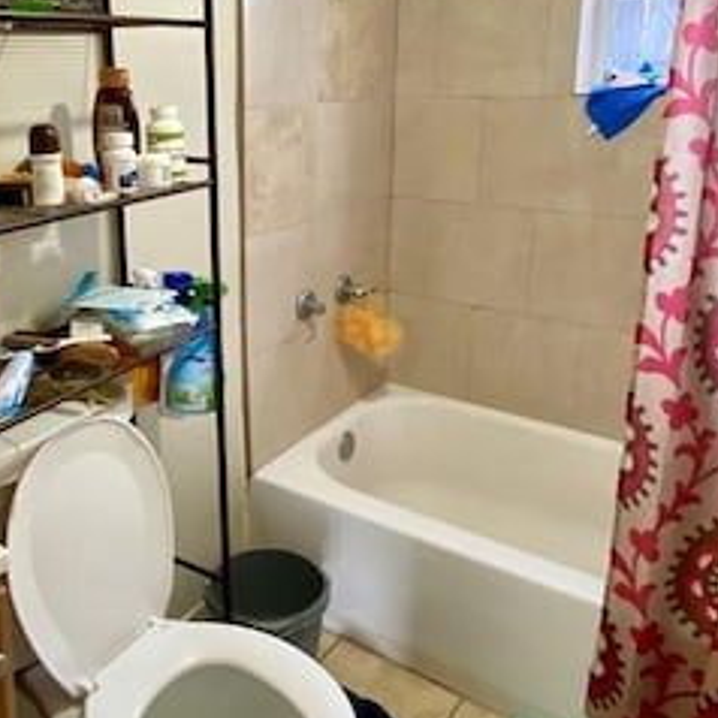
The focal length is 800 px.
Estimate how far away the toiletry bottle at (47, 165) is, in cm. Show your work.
Opposite edges: (42, 122), (50, 207)
Actual size ≈ 13.7 cm
Size in the image = sqrt((50 - 42)^2 + (207 - 122)^2) = 85 px
Distance = focal length * actual size / size in the image = 800 * 13.7 / 85 = 128.9 cm
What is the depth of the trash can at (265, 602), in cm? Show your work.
Opposite edges: (205, 589), (323, 630)
Actual size ≈ 31.8 cm
Size in the image = sqrt((323 - 205)^2 + (630 - 589)^2) = 125 px
Distance = focal length * actual size / size in the image = 800 * 31.8 / 125 = 203.5 cm
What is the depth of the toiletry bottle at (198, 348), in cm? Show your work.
Opposite edges: (189, 273), (186, 414)
Actual size ≈ 30.9 cm
Size in the image = sqrt((189 - 186)^2 + (414 - 273)^2) = 141 px
Distance = focal length * actual size / size in the image = 800 * 30.9 / 141 = 175.3 cm
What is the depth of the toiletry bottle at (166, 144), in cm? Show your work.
Opposite edges: (161, 105), (168, 183)
Actual size ≈ 15.2 cm
Size in the image = sqrt((168 - 161)^2 + (183 - 105)^2) = 78 px
Distance = focal length * actual size / size in the image = 800 * 15.2 / 78 = 155.9 cm
